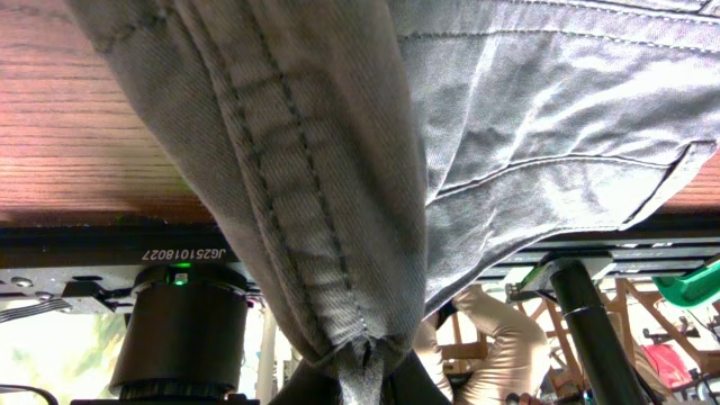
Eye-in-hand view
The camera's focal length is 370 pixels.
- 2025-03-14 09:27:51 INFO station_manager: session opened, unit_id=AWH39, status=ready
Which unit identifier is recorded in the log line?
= AWH39
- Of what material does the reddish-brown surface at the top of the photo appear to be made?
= Wood, with visible grain
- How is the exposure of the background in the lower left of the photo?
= Very bright and overexposed
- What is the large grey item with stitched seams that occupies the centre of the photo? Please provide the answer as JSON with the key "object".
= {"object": "garment"}
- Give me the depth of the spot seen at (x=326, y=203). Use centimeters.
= 8.5
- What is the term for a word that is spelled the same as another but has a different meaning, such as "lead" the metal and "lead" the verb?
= Such a word is called a homograph.
